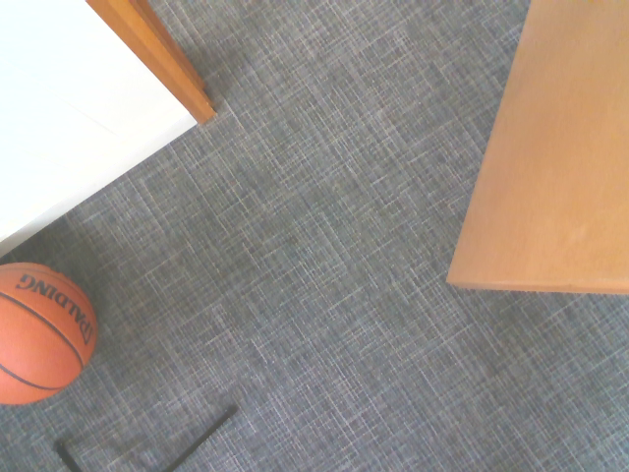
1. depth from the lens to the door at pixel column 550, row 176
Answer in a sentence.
The door at pixel column 550, row 176 lies at roughly 62.6 cm from the camera.
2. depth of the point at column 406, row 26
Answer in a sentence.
The point at column 406, row 26 lies at roughly 111.3 cm from the camera.
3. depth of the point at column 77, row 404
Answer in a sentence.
The point at column 77, row 404 lies at roughly 109.4 cm from the camera.
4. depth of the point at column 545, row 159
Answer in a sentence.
The point at column 545, row 159 lies at roughly 66.7 cm from the camera.
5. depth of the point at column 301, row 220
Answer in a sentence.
The point at column 301, row 220 lies at roughly 109.6 cm from the camera.
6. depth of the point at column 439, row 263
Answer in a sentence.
The point at column 439, row 263 lies at roughly 108.0 cm from the camera.
